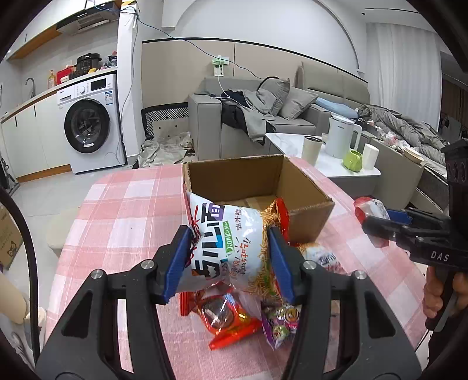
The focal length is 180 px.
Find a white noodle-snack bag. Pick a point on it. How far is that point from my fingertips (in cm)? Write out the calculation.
Where the fingertips would meet: pixel (228, 229), depth ≈ 13.1 cm
White noodle-snack bag: pixel (230, 252), depth ≈ 9.9 cm
Ahead = object depth - fingertip depth = 9.9 - 13.1 = -3.2 cm
Right of the fingertips ≈ 0.1 cm
Down from the fingertips ≈ 0.6 cm
Straight-line distance = sqrt(ahead^2 + right^2 + down^2) = sqrt((-3.2)^2 + 0.1^2 + 0.6^2) = 3.3 cm
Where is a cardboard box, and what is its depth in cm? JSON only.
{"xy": [252, 182], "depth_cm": 35.3}
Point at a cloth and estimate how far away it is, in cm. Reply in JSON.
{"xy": [132, 212], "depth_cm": 33.0}
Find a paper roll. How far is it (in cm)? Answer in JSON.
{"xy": [371, 152], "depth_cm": 73.5}
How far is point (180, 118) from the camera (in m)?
1.867
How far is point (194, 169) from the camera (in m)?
0.303
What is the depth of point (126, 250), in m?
0.251
